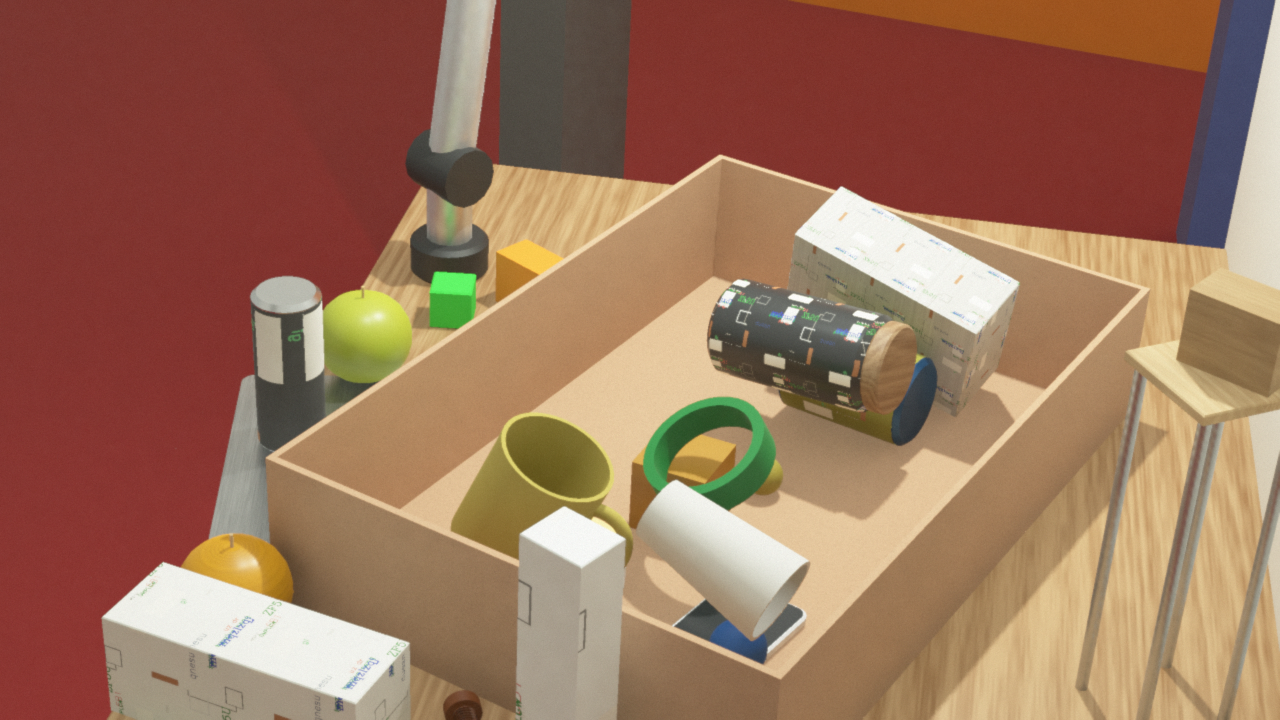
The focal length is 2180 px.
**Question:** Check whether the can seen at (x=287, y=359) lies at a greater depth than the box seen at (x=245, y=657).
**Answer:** Yes

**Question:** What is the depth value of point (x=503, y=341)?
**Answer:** Point (x=503, y=341) is at a depth of 168 centimetres.

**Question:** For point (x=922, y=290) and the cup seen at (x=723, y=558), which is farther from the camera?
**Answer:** Comparing point (x=922, y=290) with the cup seen at (x=723, y=558), the object at greater depth is point (x=922, y=290).

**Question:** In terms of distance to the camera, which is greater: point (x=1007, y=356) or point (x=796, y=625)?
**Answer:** Looking at point (x=1007, y=356) and point (x=796, y=625), the one further back is point (x=1007, y=356).

